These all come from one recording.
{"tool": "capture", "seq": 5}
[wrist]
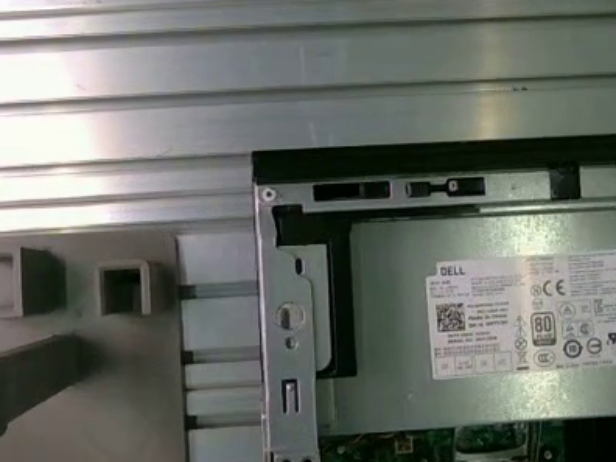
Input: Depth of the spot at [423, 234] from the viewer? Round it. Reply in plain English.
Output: The estimated depth of the spot at [423, 234] from the camera is 23 centimeters.
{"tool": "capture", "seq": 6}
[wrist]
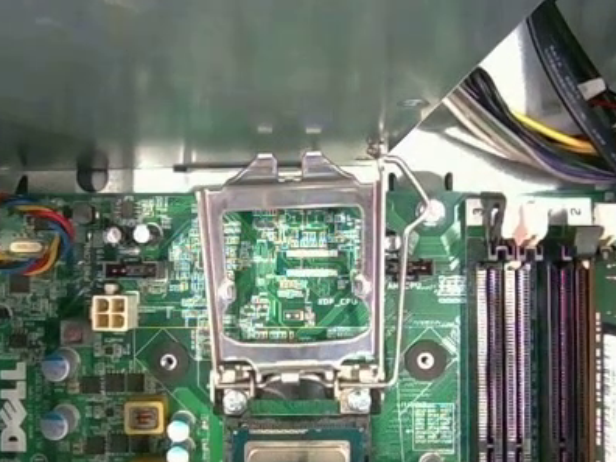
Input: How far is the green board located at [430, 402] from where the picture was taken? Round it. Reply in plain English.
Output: Looking through the camera, the green board located at [430, 402] is about 18 centimeters away.
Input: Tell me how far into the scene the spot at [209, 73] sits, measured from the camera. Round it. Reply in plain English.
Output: The spot at [209, 73] has a depth from the camera of 10 centimeters.
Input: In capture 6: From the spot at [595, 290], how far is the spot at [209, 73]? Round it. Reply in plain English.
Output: The distance of the spot at [595, 290] from the spot at [209, 73] is about 13 centimeters.
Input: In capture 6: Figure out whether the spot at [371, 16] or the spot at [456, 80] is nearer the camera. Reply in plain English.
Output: The spot at [456, 80] and the spot at [371, 16] differ in depth, and the closer of them is the spot at [371, 16].
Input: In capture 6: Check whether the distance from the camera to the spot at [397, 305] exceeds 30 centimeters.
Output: No.
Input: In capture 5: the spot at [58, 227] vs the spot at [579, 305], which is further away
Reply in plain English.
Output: Between the spot at [58, 227] and the spot at [579, 305], the object deeper in the scene is the spot at [58, 227].
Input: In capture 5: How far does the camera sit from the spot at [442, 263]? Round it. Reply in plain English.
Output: The spot at [442, 263] is at a depth of 23 centimeters.
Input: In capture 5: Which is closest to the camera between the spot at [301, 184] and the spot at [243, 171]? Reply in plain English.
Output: Of the spot at [243, 171] and the spot at [301, 184], the one nearer the lens is the spot at [301, 184].
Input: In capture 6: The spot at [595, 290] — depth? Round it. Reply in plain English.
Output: The camera is separated from the spot at [595, 290] by 17 centimeters.
